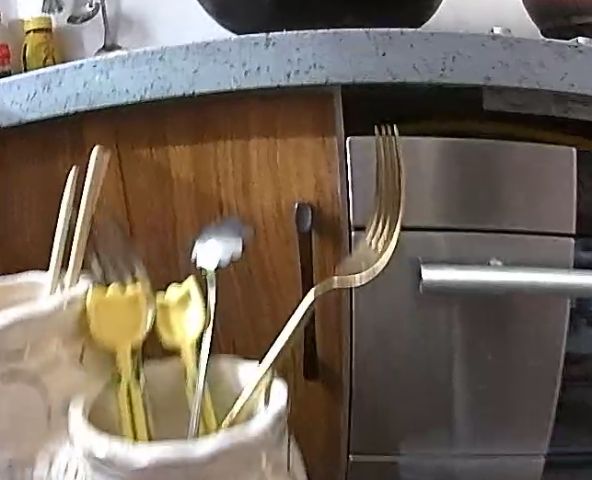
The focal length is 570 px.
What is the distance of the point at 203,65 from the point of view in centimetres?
42.6

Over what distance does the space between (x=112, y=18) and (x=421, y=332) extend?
2.795 feet

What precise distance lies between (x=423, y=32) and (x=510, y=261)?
19.8 cm

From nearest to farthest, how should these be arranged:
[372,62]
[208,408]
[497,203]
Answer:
1. [208,408]
2. [372,62]
3. [497,203]

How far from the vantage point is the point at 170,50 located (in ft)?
1.395

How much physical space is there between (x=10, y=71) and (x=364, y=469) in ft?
2.861

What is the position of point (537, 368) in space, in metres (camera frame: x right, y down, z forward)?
(0.223, 0.103, 0.476)

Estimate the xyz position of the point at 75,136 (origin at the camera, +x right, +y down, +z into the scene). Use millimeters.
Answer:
(-187, -98, 470)

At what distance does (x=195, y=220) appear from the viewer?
1.564 feet

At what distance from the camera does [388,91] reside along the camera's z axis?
494 mm

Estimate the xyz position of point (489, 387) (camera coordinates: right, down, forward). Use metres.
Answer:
(0.179, 0.123, 0.482)

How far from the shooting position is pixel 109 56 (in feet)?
1.407

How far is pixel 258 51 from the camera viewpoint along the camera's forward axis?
0.422m

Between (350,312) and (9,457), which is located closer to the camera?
(9,457)

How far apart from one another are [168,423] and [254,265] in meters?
0.269

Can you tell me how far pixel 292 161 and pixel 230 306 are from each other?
13.6 centimetres

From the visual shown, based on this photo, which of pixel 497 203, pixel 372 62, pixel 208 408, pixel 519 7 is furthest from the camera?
pixel 519 7

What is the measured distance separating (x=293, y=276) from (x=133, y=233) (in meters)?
0.144

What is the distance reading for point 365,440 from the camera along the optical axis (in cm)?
50.0

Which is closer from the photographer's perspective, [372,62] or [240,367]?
[240,367]

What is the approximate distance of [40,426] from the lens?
187 millimetres

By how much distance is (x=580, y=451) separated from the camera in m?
0.488

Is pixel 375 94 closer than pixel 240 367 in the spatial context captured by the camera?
No
